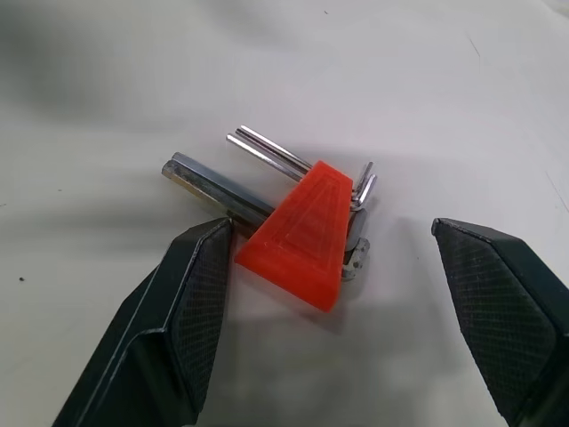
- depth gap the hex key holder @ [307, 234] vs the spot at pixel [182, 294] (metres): 0.031
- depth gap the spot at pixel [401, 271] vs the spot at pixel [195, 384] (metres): 0.045
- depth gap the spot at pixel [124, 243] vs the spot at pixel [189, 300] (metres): 0.027
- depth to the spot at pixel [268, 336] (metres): 0.093
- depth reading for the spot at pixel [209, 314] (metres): 0.075
